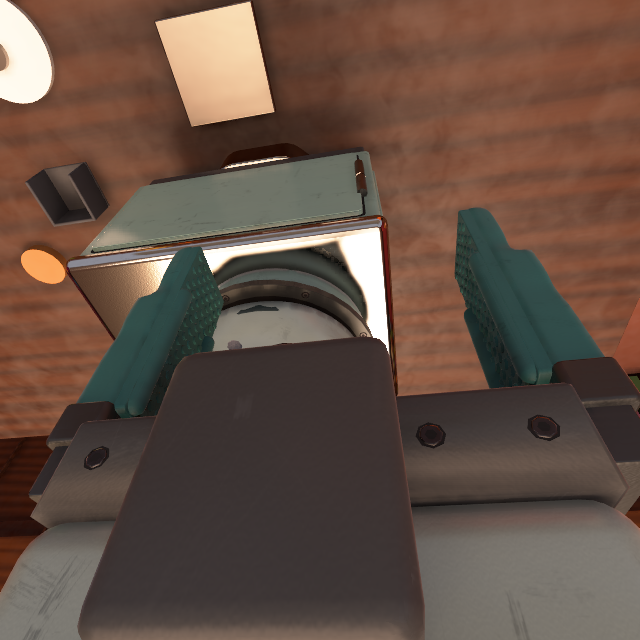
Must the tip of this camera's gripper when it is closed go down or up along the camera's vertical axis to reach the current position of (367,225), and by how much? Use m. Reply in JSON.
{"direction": "up", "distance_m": 0.045}

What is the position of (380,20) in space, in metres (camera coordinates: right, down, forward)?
(0.060, -0.299, 0.403)

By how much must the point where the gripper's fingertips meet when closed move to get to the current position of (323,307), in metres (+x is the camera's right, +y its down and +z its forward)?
(-0.001, 0.014, 0.141)

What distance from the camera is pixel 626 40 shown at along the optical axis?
0.41 m

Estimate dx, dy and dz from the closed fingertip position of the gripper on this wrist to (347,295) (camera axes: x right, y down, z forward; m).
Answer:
(0.019, 0.003, 0.171)

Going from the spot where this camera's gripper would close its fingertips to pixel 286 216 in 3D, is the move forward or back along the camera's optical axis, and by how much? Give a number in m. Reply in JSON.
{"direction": "forward", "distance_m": 0.161}

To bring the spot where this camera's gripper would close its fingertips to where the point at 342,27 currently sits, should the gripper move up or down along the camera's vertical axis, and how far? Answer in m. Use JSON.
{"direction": "up", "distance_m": 0.272}

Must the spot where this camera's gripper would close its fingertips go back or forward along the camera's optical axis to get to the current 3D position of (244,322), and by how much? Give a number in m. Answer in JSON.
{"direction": "forward", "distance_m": 0.126}

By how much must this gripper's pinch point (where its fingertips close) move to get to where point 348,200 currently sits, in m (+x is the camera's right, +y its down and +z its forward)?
(0.019, -0.072, 0.164)

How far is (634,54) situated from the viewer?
16.36 inches

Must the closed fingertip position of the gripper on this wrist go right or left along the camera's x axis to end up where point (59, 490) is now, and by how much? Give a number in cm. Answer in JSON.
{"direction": "left", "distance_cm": 5.0}

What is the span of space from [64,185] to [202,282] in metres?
0.50

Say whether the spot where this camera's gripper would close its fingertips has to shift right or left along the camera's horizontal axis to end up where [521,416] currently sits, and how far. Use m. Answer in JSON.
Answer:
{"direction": "right", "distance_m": 0.030}

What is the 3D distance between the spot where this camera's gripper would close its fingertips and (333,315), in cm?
14.9

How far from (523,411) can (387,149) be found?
1.555 feet

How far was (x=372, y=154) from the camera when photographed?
0.49m

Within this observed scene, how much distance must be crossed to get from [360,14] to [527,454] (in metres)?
0.47

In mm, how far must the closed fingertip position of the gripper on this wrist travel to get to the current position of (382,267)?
162

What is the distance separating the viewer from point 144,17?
406 millimetres

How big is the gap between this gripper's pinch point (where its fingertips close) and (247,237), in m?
0.16
